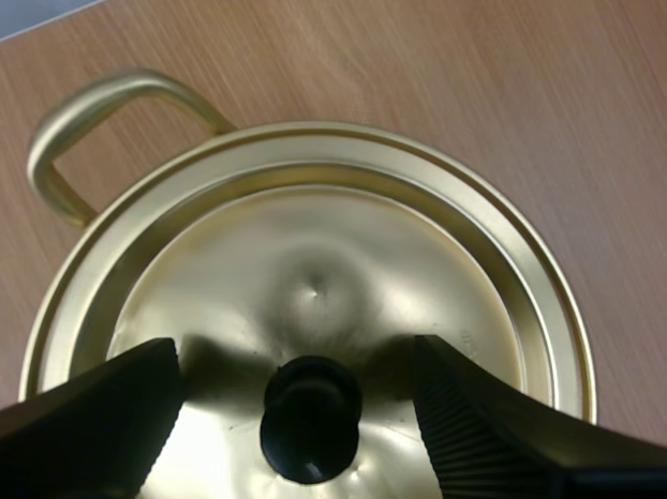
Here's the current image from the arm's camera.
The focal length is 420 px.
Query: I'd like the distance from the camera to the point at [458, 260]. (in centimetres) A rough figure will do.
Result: Around 15 cm.
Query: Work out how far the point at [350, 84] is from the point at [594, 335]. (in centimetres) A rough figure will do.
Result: About 19 cm apart.
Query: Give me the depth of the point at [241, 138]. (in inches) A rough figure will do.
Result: Approximately 6 in.
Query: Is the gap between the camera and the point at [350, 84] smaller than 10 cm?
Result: no
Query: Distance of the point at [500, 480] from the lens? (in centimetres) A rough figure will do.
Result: Somewhere near 7 cm.
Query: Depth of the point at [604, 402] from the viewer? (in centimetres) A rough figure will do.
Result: The depth is 22 cm.
